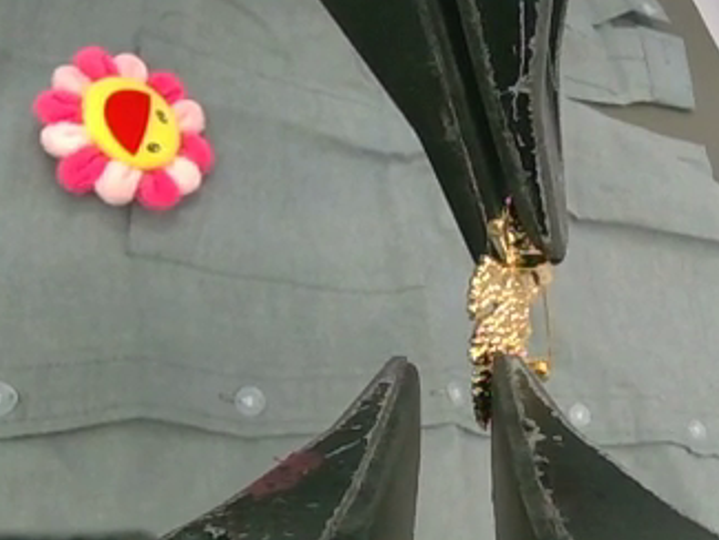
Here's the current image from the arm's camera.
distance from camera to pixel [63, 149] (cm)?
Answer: 33.2
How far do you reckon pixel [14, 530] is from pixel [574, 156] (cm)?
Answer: 35.4
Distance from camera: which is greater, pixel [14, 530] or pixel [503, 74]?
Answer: pixel [14, 530]
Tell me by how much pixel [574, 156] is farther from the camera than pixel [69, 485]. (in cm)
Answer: 20.9
